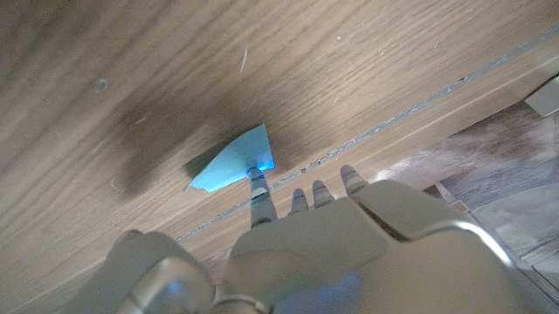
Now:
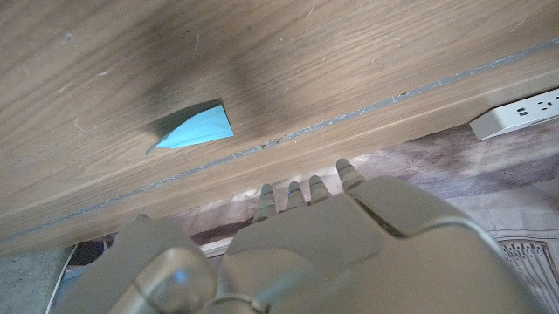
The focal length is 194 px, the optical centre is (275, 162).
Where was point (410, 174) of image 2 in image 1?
[465, 170]
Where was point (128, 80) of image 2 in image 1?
[167, 123]
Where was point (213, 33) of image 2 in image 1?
[263, 45]
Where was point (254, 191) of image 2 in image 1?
hidden
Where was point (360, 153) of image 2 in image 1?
[401, 157]
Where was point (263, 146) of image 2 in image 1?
[303, 171]
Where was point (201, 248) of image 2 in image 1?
hidden
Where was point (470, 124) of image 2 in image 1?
[525, 101]
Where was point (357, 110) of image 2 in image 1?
[406, 109]
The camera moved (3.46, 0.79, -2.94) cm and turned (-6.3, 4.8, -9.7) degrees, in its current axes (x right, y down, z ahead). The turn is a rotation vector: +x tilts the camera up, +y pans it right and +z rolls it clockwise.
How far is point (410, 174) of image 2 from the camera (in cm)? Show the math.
Same point in image 1: (465, 170)
Lens distortion: small
With the camera's turn undone = (465, 170) rotated by (6.3, -4.8, 9.7) degrees = (433, 177)
Disparity in x = 433 − 410 = 23 px
Pixels from centre = 433 − 275 = 158 px
Depth = (focal length × move right − pixels from centre × move ahead) ÷ disparity = (194 × 3.46 − 158 × (-2.94)) ÷ 23 = (671.24 − (-464.52)) ÷ 23 = 1135.76 ÷ 23 = 49.4 cm
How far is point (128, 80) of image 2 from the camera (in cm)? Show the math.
Same point in image 1: (167, 123)
Lens distortion: small, but non-square pixels can throw off triangulation
Depth by eye ≈ 13.6 cm
